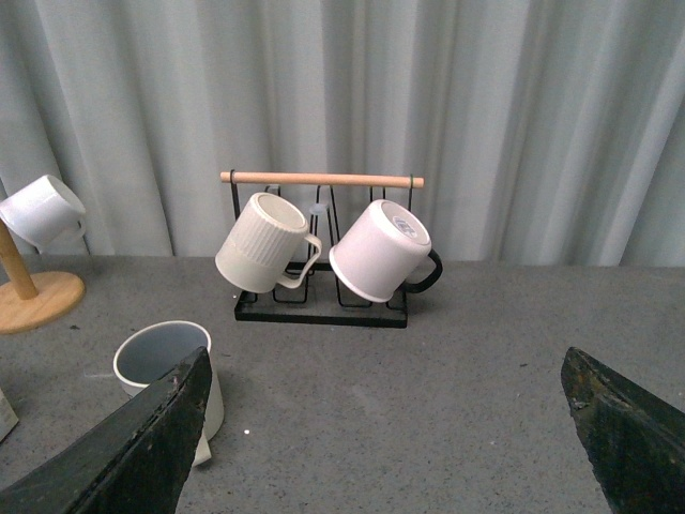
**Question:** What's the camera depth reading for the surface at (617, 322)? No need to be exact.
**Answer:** about 56 centimeters

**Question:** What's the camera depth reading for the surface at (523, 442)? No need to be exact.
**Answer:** about 40 centimeters

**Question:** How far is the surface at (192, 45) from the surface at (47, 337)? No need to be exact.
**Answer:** about 41 centimeters

